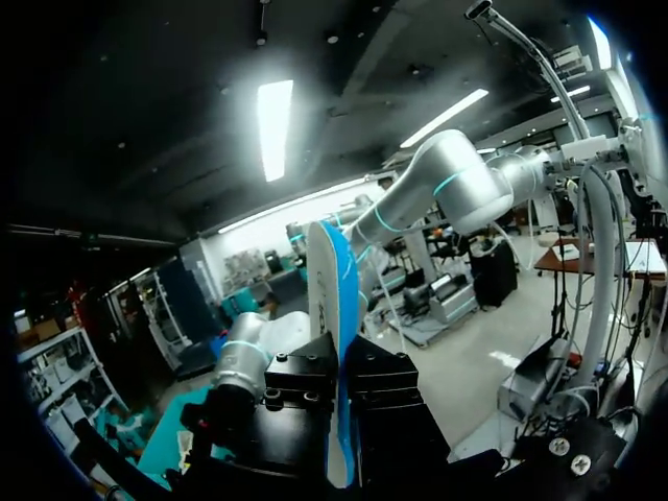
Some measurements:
estimated depth of the surface at (x=217, y=245) (feet) = 20
camera-nearest of the surface at (x=177, y=172) and the surface at (x=314, y=180) = surface at (x=177, y=172)
greater camera distance (the surface at (x=410, y=91), the surface at (x=219, y=158)) = surface at (x=219, y=158)
line length the surface at (x=410, y=91) to the surface at (x=177, y=172) (feet) = 14
measured depth of the surface at (x=212, y=284) (feet) = 19
distance from camera to the surface at (x=277, y=129) (feet) = 7
